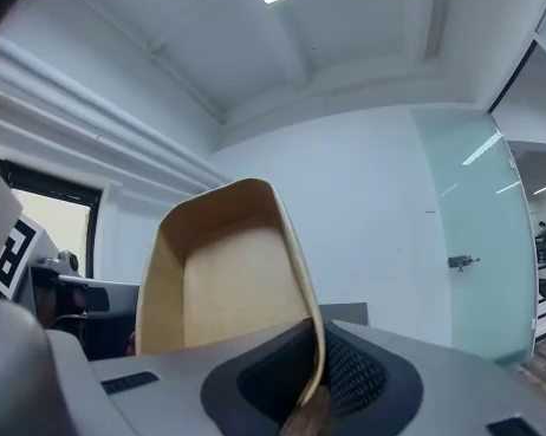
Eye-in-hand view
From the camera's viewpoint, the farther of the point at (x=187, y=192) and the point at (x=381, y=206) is the point at (x=187, y=192).
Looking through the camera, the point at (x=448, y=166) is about 1.11 m away.
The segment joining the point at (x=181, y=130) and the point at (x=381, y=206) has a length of 2.50 m.
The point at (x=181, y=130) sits 2.19 m from the camera.
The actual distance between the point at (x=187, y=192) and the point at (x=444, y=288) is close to 2.88 m.
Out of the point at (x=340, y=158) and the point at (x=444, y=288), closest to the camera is the point at (x=444, y=288).
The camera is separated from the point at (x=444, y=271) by 0.99 m.
